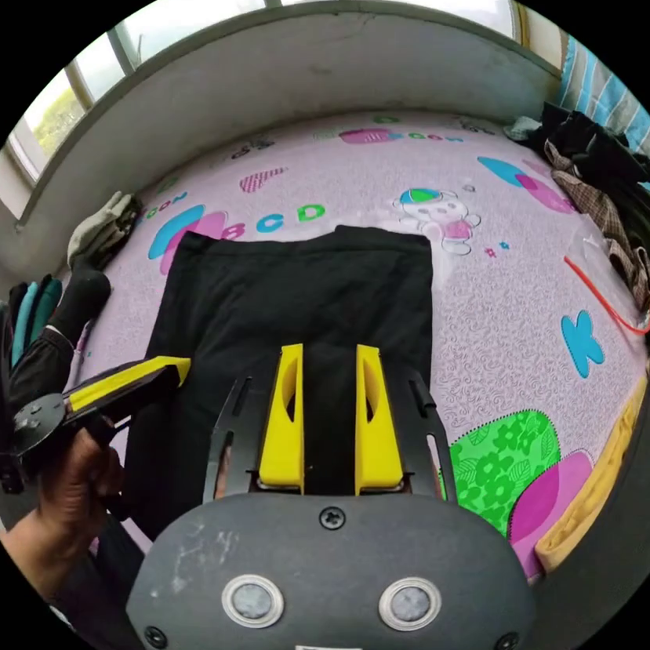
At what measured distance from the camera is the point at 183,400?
20.6cm

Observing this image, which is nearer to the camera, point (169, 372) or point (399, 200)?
point (169, 372)

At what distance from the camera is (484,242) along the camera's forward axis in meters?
0.249

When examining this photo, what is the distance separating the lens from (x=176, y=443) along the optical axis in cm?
18.5

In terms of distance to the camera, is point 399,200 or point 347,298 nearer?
point 347,298

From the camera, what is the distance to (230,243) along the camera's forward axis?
0.975 ft

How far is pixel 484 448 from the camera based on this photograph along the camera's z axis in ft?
0.484

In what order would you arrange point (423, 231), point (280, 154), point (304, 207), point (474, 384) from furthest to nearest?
point (280, 154) → point (304, 207) → point (423, 231) → point (474, 384)

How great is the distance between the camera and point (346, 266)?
0.783 ft

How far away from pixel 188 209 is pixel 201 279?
30.7 cm

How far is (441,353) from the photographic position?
7.74 inches

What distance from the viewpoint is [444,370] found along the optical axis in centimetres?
18.8

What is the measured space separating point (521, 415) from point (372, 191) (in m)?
0.377

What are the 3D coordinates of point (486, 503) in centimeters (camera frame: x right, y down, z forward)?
(14.8, 16.0, 12.2)

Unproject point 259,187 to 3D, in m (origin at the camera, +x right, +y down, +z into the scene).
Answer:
(-0.136, -0.284, 0.398)

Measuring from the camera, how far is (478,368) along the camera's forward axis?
7.14 inches

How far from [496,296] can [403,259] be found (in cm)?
12.3

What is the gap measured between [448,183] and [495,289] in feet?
0.788

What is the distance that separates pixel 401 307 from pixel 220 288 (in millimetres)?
217

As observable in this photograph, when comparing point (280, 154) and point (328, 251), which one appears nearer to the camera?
point (328, 251)

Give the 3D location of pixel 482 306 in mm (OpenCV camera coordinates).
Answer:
(177, -25, 209)

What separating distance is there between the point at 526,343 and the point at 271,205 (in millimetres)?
430

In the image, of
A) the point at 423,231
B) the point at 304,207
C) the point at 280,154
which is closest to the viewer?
the point at 423,231
